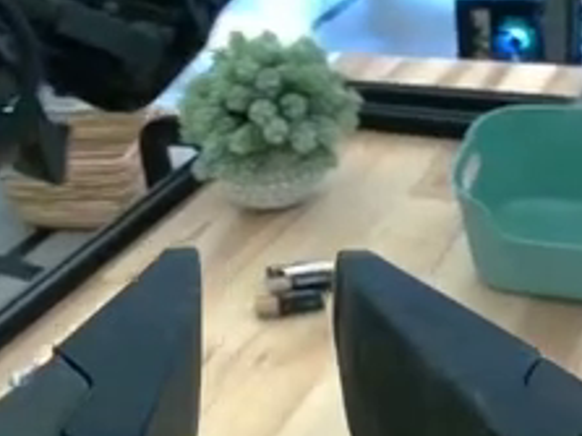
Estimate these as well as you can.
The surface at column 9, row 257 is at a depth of 240.7 centimeters.
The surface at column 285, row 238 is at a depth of 69.1 centimeters.
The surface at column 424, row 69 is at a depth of 97.0 centimeters.
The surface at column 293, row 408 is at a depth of 52.3 centimeters.
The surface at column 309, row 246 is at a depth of 67.5 centimeters.
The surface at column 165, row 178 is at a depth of 78.0 centimeters.
